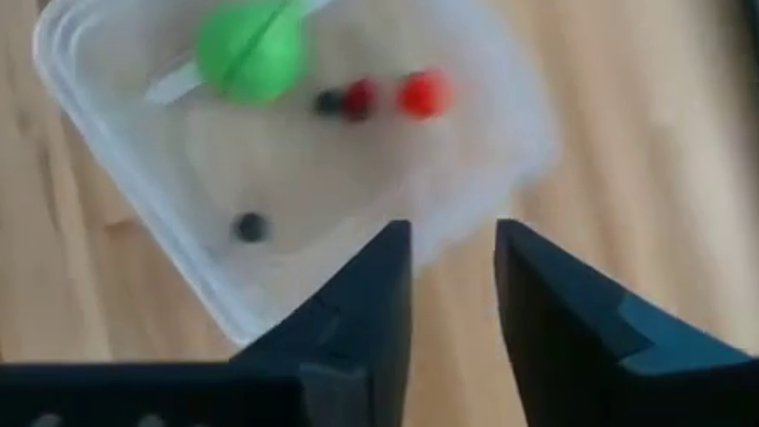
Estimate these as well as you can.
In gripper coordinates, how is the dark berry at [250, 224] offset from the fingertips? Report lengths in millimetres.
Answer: You'd move 89 mm to the left, 83 mm down and 162 mm forward.
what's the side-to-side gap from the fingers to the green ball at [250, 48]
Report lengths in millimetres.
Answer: Just about 81 mm to the left.
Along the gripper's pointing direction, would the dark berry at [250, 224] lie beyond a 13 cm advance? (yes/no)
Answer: yes
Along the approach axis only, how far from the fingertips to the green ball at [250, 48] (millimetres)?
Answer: Approximately 165 mm.
